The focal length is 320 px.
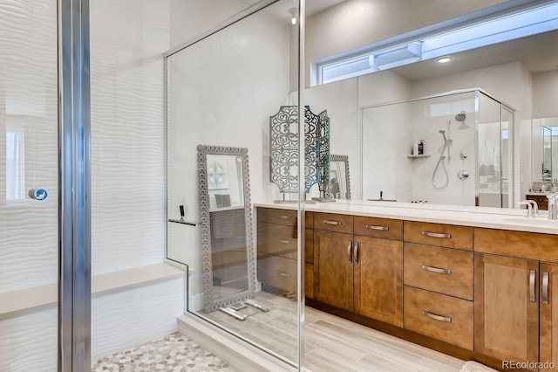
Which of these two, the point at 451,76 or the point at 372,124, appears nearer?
the point at 451,76

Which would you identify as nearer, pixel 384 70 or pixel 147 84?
pixel 147 84

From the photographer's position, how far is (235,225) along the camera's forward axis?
7.78ft

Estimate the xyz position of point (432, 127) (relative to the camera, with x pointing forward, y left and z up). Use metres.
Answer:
(2.46, -1.18, 0.45)

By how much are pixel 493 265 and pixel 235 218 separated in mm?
1656

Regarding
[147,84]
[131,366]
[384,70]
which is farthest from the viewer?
[384,70]

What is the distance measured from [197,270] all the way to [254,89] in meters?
1.38

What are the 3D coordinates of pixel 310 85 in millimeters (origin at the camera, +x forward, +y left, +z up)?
(3271, -325, 1030)

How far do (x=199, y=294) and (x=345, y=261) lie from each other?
114 centimetres

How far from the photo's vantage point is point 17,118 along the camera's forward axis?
1.50 metres

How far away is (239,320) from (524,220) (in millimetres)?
1892

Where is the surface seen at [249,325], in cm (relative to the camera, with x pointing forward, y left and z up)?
(206, 19, -90)

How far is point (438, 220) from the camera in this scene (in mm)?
2012

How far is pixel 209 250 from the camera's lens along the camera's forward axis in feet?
7.78

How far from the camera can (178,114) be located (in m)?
2.29

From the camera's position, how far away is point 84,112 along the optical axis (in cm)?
152

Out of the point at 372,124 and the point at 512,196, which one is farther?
the point at 372,124

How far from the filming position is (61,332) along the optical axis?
4.78 feet

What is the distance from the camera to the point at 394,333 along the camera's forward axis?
2.28 m

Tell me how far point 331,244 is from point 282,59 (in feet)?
4.77

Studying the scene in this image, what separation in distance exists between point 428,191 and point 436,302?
0.83 m

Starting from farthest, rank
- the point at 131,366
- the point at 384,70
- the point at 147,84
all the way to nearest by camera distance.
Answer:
the point at 384,70 → the point at 147,84 → the point at 131,366

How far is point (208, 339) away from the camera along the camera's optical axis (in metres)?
2.07
